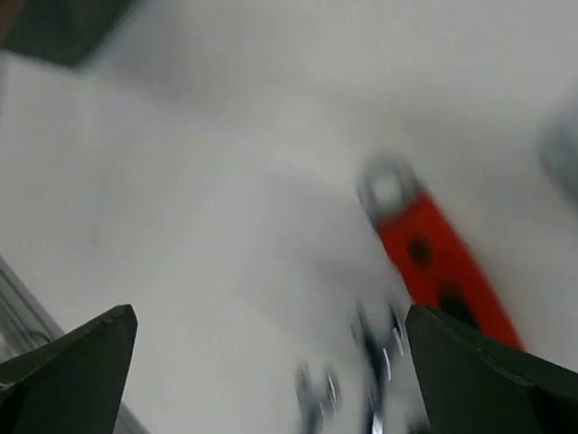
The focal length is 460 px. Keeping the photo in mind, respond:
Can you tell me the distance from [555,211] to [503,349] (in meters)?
0.13

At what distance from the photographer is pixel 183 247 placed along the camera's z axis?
1.145 ft

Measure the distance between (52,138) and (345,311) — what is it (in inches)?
14.76

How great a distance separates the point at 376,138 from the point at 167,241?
188mm

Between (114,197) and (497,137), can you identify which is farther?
(114,197)

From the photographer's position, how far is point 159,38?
36.9 cm

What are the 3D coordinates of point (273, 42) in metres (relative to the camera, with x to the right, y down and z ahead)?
(-0.010, -0.111, 0.300)

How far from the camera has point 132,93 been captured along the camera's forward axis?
0.39 meters

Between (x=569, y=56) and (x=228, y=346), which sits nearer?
(x=569, y=56)

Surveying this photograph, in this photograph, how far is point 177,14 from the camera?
14.03 inches

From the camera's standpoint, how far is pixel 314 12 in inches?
11.07

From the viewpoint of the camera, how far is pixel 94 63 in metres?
0.42

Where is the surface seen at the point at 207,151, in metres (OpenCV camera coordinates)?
(-0.059, -0.047, 0.334)

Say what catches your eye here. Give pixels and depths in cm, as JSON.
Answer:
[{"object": "red-handled adjustable wrench", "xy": [440, 264], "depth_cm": 21.9}]

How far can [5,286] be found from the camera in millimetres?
573

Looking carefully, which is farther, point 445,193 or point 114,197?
point 114,197

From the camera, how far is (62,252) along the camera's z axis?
0.46 meters

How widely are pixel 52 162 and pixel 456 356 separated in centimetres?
47.4
